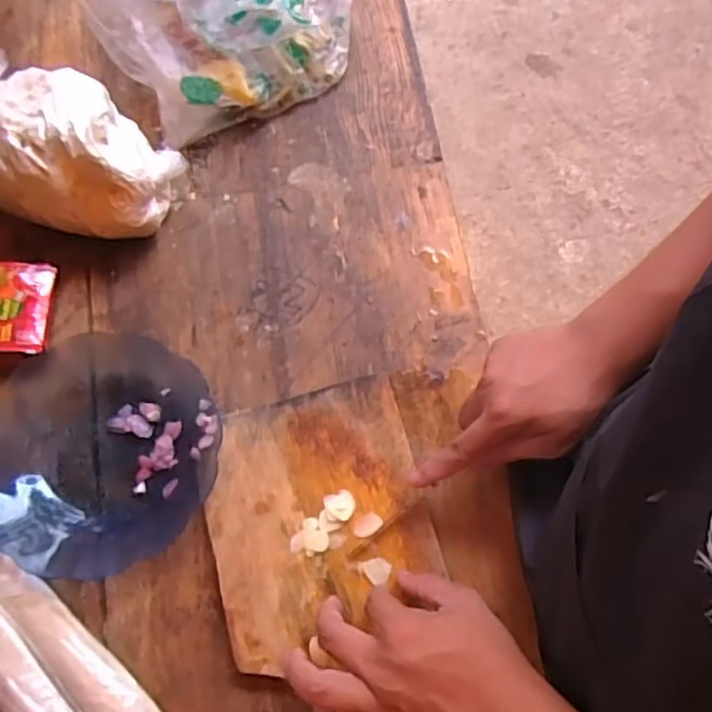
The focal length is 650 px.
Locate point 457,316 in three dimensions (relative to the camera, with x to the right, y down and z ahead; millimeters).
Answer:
(89, -34, 561)

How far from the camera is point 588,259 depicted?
1418mm

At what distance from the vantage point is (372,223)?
1.952 feet

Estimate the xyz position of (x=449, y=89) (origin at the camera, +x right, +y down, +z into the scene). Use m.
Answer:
(0.228, -0.634, 1.558)

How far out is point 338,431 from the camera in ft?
1.704

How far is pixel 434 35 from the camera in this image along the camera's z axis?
1.596 metres

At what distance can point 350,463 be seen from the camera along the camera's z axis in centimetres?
51.1

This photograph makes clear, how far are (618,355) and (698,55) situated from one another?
146.3 centimetres

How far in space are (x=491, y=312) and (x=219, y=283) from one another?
2.983 feet

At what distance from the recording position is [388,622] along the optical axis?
39.3 cm

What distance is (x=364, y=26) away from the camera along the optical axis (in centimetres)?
66.3

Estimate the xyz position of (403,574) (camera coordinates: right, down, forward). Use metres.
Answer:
(0.035, 0.157, 0.463)

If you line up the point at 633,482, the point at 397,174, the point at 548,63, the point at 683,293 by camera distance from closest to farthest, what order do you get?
the point at 633,482
the point at 683,293
the point at 397,174
the point at 548,63

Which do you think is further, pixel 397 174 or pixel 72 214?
pixel 397 174

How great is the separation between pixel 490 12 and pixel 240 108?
128.1 centimetres

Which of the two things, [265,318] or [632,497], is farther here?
[265,318]

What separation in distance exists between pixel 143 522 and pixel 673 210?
4.426ft

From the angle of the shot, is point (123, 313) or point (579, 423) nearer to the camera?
point (579, 423)

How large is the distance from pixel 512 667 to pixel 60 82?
53.8 cm

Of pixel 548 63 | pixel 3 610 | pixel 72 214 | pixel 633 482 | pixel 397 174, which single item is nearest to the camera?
pixel 633 482

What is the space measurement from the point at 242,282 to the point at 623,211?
3.750 ft

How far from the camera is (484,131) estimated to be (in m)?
1.555

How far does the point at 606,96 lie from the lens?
5.018ft
